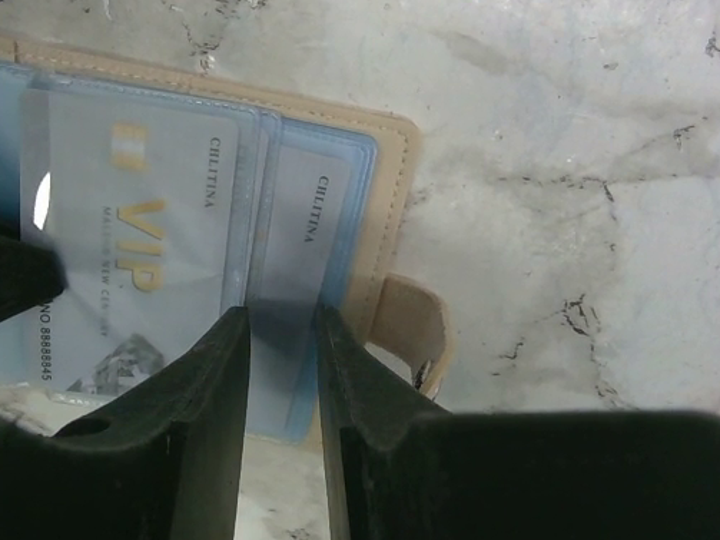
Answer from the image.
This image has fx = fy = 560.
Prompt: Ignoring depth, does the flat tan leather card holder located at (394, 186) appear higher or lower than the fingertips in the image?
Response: The flat tan leather card holder located at (394, 186) is higher in the image.

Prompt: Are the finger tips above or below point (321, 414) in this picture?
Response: In the picture, the finger tips are above point (321, 414).

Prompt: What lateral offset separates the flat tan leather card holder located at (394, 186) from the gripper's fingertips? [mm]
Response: Probably 29 mm to the right.

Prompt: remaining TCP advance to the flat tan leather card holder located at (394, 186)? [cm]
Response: Still 2.3 cm.

